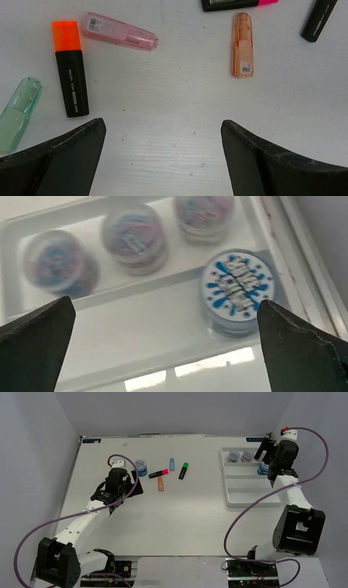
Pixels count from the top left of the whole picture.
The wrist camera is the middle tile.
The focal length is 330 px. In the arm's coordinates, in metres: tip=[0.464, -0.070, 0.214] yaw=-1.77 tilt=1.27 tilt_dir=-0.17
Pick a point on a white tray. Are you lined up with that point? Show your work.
White tray: pixel (4, 274)
Going straight down, the gripper lands at: (193, 359)
Error right in the picture ≈ -0.189 m
Error up in the picture ≈ 0.082 m
Picture right, in the arm's axes = (cos(yaw), sin(yaw)) = (cos(-1.77), sin(-1.77)) = (-0.198, -0.980)
Picture up, in the arm's axes = (-sin(yaw), cos(yaw)) = (0.980, -0.198)
Move = error right × picture right + error up × picture up = -0.189 × (-0.198, -0.980) + 0.082 × (0.980, -0.198) = (0.118, 0.169) m
New position = tip + move = (0.464, -0.070) + (0.118, 0.169) = (0.582, 0.099) m
Distance to move = √(0.118² + 0.169²) = 0.206 m
Lined up (within 0.02 m)? 0.206 ≥ 0.02, so no
